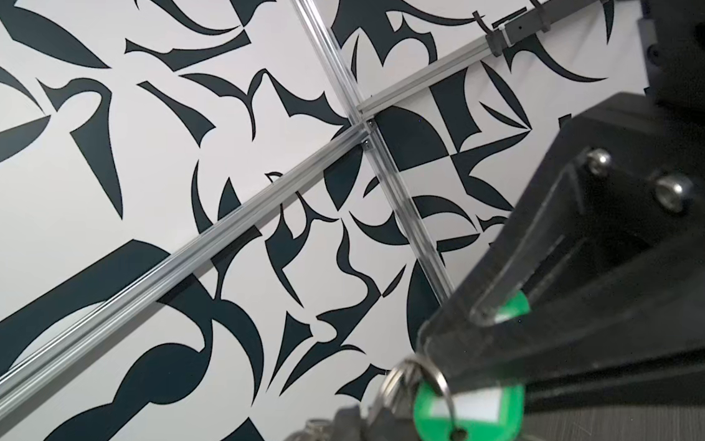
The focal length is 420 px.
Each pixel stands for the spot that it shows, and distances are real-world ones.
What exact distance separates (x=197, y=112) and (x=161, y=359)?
0.330 metres

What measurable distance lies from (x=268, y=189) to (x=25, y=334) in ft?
1.127

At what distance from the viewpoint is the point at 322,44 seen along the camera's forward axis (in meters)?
0.822

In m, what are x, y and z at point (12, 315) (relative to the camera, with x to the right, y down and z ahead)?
(-0.358, 0.092, 0.451)

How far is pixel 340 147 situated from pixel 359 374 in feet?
1.305

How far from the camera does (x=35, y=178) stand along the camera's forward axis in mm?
478

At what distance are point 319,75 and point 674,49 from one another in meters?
0.785

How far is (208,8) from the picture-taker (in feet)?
2.191

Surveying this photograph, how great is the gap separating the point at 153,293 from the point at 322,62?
528 mm

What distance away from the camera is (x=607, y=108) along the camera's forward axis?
112 mm

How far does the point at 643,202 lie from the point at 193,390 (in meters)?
0.593

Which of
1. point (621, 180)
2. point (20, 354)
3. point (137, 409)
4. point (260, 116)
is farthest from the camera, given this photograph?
point (260, 116)

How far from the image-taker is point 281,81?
0.755 m

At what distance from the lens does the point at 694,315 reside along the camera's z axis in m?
0.073

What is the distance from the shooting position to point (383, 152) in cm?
88.4

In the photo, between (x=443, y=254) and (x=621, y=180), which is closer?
(x=621, y=180)

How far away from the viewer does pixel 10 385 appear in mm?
420

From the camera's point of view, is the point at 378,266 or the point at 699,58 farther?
the point at 378,266

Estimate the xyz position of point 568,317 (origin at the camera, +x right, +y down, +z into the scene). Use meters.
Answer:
(0.043, 0.018, 0.084)

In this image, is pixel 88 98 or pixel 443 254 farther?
pixel 443 254

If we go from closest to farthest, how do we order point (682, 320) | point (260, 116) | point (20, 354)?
point (682, 320)
point (20, 354)
point (260, 116)

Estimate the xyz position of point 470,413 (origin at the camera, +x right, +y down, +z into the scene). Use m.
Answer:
(0.024, 0.036, 0.086)

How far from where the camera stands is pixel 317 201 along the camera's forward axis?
77.4 cm
